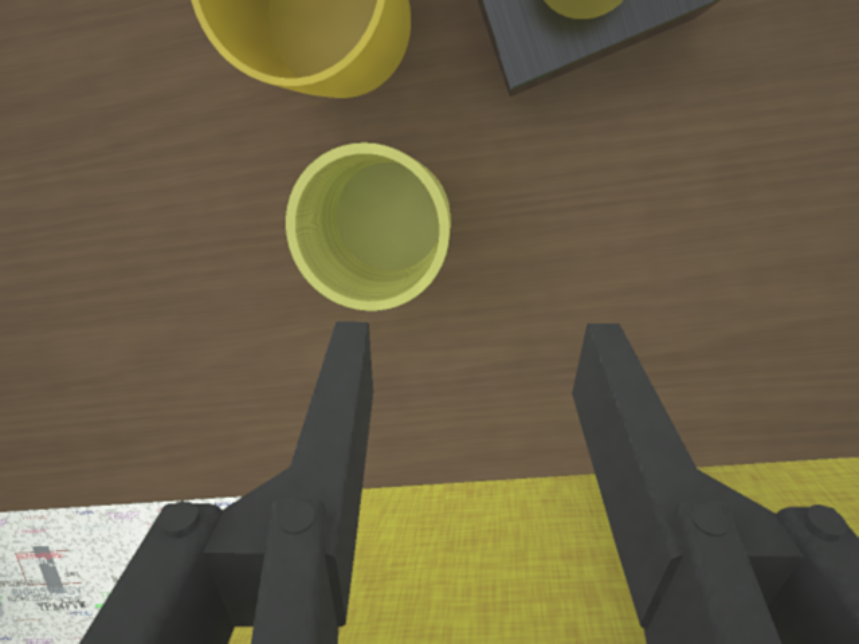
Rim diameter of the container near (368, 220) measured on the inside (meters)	0.044 m
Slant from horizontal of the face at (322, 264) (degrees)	86°
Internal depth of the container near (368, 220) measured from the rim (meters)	0.036 m
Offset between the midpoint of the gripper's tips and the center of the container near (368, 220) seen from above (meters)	0.040 m
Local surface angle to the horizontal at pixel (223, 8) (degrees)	89°
